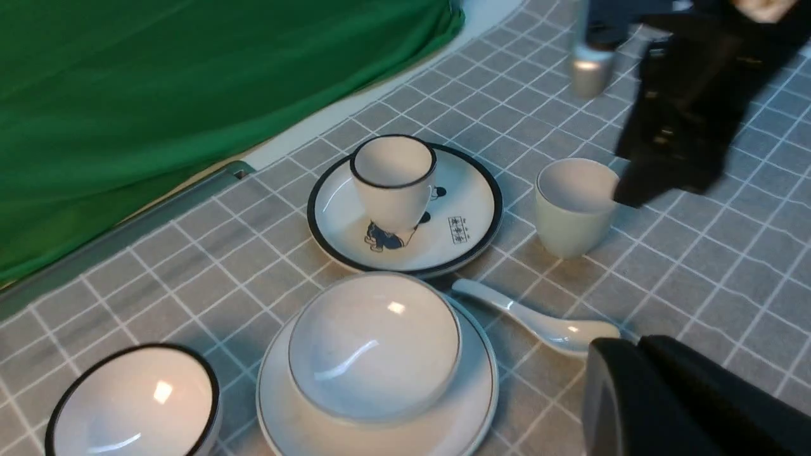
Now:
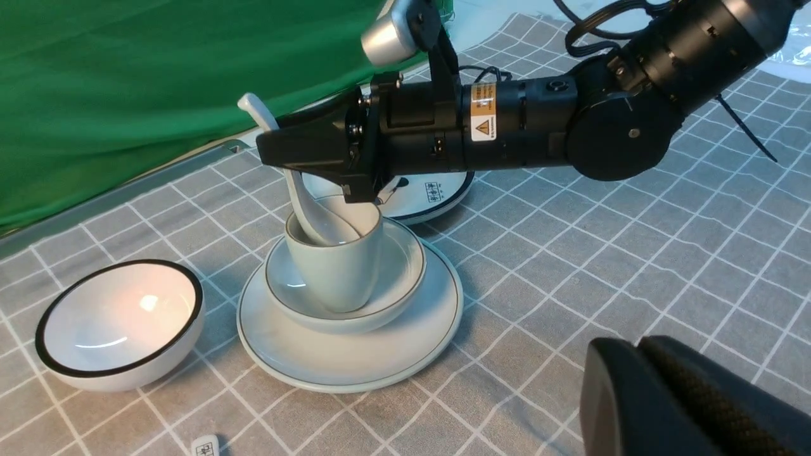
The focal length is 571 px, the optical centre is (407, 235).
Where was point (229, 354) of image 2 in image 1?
[250, 442]
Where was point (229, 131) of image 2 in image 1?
[232, 152]
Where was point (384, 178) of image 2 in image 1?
moved
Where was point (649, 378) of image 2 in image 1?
on the gripper
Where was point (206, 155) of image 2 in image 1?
[208, 183]
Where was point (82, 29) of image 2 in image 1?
[63, 66]
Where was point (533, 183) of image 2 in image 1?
hidden
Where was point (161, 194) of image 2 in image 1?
[164, 235]
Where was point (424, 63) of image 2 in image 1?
[442, 49]
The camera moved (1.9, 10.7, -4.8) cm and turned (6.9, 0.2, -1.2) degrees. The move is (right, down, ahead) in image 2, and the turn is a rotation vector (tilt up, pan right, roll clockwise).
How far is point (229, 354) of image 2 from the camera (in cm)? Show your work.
In image 1: (250, 442)
Lens distortion: small
With the camera's turn undone = (250, 442) rotated by (-6.9, -0.2, 1.2) degrees = (234, 520)
Shift in y = 520 − 354 = 166 px
Pixels from centre = 520 − 235 = 285 px
Depth = (focal length × move down − pixels from centre × move ahead) ÷ shift = (571 × 10.7 − 285 × (-4.8)) ÷ 166 = (6109.7 − (-1368)) ÷ 166 = 7477.7 ÷ 166 = 45.0 cm
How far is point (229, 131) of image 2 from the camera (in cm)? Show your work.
In image 1: (232, 152)
Lens distortion: small
With the camera's turn undone = (232, 152) rotated by (-6.9, -0.2, 1.2) degrees = (233, 218)
Shift in y = 218 − 131 = 87 px
Pixels from centre = 218 − 235 = -17 px
Depth = (focal length × move down − pixels from centre × move ahead) ÷ shift = (571 × 10.7 − (-17) × (-4.8)) ÷ 87 = (6109.7 − 81.6) ÷ 87 = 6028.1 ÷ 87 = 69.3 cm
